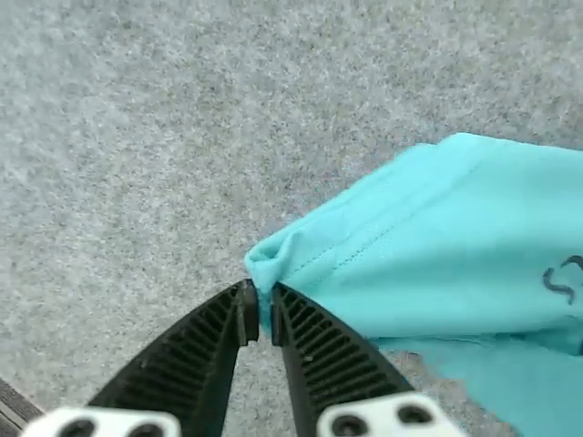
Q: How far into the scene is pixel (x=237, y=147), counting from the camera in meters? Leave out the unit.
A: 0.179
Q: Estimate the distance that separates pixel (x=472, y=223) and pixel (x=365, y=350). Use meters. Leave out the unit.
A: 0.076
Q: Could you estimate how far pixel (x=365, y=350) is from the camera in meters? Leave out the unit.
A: 0.092
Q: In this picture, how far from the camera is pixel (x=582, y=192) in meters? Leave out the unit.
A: 0.142
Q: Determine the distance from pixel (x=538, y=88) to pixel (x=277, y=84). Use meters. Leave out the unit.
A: 0.104
